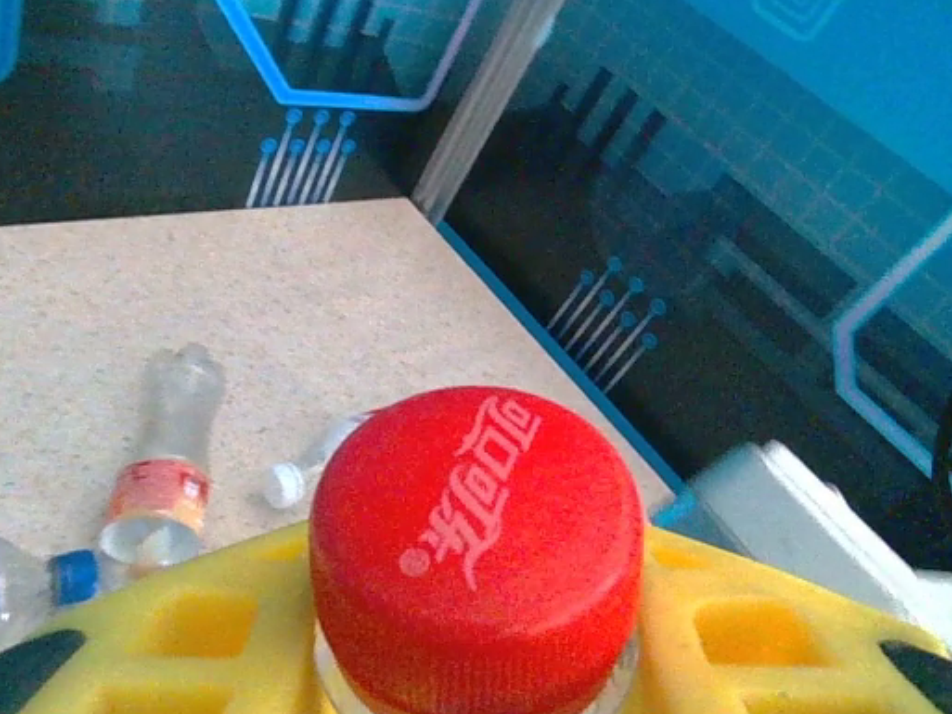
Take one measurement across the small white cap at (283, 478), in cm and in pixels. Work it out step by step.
Actual span ≈ 3.4 cm
Edges: (283, 462), (283, 509)
Span in pixels = 509 − 462 = 47 px
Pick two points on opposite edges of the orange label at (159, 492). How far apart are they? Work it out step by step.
Actual span ≈ 5.9 cm
Edges: (115, 488), (207, 497)
Span in pixels = √((207 − 115)² + (497 − 488)²) = 92 px
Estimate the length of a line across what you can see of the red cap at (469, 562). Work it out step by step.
Actual span ≈ 3.0 cm
Edges: (310, 562), (641, 562)
Span in pixels = 641 − 310 = 331 px
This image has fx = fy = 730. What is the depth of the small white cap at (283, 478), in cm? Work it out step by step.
Distance = focal length × actual span ÷ span in pixels = 730 × 3.4 ÷ 47 = 52.8 cm
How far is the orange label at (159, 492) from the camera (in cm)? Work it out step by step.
Distance = focal length × actual span ÷ span in pixels = 730 × 5.9 ÷ 92 = 46.8 cm
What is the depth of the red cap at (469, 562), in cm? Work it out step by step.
Distance = focal length × actual span ÷ span in pixels = 730 × 3.0 ÷ 331 = 6.6 cm
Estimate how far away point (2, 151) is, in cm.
59.9
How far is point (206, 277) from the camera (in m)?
0.720
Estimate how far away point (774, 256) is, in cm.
74.1
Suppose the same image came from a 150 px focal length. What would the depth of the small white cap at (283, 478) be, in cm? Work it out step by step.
Distance = focal length × actual span ÷ span in pixels = 150 × 3.4 ÷ 47 = 10.9 cm
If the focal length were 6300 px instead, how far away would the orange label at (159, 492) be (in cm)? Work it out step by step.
Distance = focal length × actual span ÷ span in pixels = 6300 × 5.9 ÷ 92 = 404.0 cm
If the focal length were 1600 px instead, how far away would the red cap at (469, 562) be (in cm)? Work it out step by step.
Distance = focal length × actual span ÷ span in pixels = 1600 × 3.0 ÷ 331 = 14.5 cm
